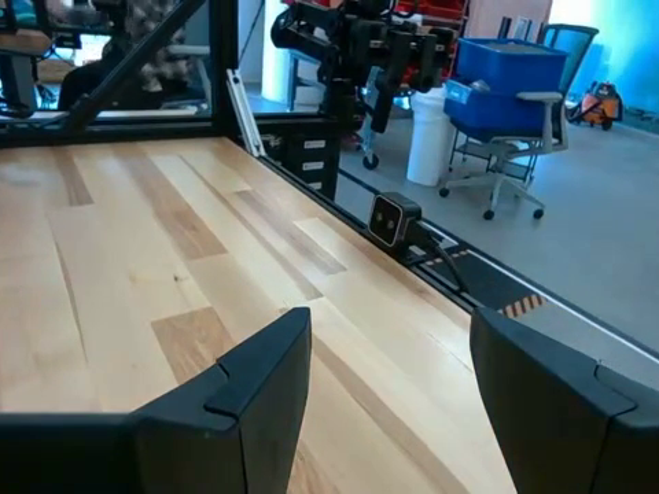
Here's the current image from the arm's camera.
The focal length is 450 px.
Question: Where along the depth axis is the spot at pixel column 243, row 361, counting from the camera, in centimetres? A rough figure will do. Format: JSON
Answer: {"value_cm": 8}

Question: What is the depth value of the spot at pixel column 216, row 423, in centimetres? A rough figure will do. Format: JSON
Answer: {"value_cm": 6}

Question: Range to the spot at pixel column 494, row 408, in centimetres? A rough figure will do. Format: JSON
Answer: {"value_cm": 9}

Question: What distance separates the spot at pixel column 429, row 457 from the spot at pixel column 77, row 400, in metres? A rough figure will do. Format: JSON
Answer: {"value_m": 0.22}

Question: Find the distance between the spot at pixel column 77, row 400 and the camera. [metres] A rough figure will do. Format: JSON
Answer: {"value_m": 0.28}

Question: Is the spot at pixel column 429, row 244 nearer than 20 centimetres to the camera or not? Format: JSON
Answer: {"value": false}

